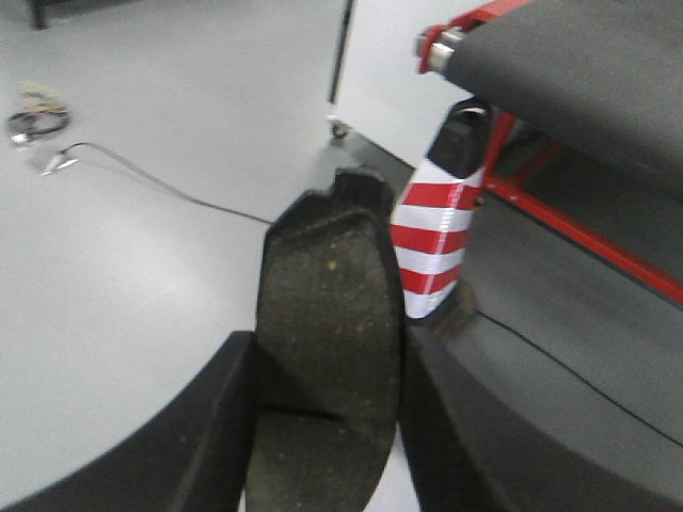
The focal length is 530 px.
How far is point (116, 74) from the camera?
213.9 cm

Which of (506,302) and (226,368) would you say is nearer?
(226,368)

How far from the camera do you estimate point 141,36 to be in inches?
93.90

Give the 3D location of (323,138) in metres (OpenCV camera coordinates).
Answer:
(-0.017, -0.363, 2.009)

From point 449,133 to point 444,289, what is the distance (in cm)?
46.2

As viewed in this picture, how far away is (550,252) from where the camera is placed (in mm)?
1739

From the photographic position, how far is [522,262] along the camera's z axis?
5.530 ft

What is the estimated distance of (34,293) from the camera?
1353mm

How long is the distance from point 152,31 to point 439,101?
4.964 ft

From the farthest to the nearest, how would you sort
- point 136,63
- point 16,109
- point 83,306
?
point 136,63
point 16,109
point 83,306

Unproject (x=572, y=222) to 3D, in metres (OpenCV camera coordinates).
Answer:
(0.754, -0.031, 1.627)

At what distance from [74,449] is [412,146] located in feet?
4.208

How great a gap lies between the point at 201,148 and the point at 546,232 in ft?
4.072

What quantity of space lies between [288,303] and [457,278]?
1.464 m

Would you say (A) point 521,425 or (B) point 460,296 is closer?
(A) point 521,425

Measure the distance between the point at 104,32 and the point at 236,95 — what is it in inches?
29.51

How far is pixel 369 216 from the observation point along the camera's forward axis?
12.6cm

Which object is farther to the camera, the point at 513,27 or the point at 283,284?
the point at 513,27

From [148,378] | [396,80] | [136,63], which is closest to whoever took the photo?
[148,378]

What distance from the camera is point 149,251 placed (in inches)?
59.33

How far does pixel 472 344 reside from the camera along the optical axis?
1.436 m

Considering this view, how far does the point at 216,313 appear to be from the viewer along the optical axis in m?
1.388

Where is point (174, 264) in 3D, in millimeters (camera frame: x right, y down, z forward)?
(-434, 89, 1484)
